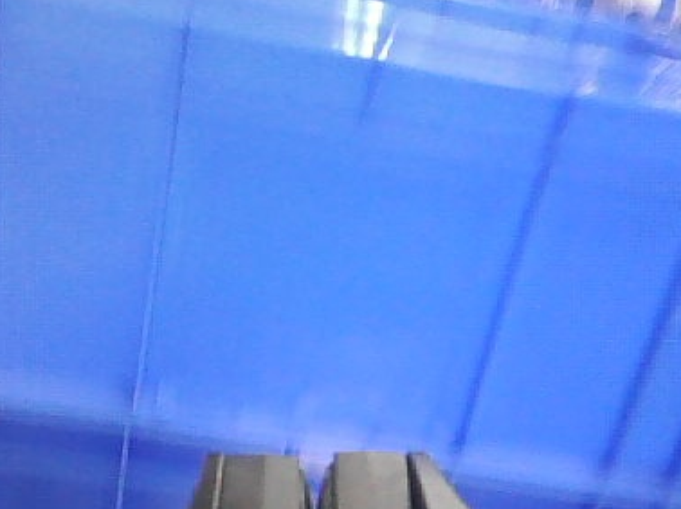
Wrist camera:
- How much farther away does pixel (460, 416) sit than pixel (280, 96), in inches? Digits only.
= 2.1
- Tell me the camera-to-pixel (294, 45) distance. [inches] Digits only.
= 12.1
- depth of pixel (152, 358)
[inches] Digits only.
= 13.8
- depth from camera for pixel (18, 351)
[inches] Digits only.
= 13.7
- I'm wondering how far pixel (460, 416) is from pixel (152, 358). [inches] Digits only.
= 5.0
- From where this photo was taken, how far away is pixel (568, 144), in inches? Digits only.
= 12.8
